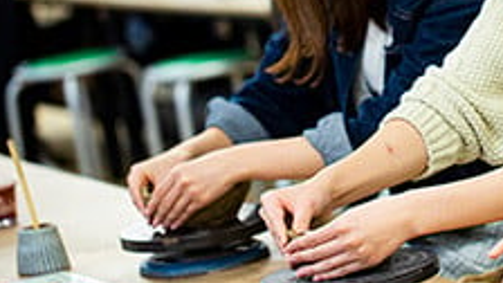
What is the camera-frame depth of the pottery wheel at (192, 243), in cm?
251.6
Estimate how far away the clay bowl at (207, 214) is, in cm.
259.4
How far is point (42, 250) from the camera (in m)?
2.605
